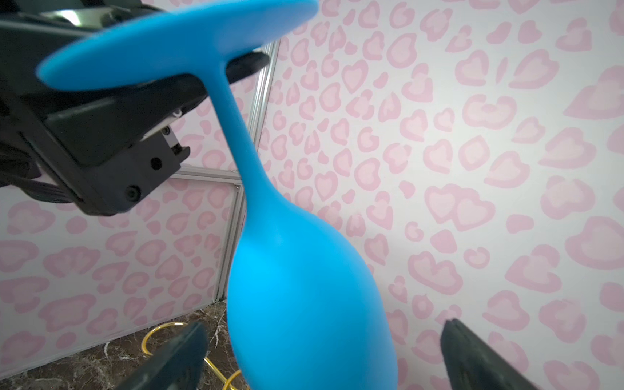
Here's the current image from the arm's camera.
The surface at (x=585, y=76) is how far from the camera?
It's 35.9 cm away.
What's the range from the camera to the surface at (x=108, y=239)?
That's 59.8 cm.
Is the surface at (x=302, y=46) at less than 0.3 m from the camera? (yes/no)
no
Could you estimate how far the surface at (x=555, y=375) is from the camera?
The surface at (x=555, y=375) sits about 36.2 cm away.
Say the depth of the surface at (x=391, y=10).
Close to 55.0 cm.
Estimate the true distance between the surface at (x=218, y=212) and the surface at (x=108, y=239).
About 27.3 cm apart.
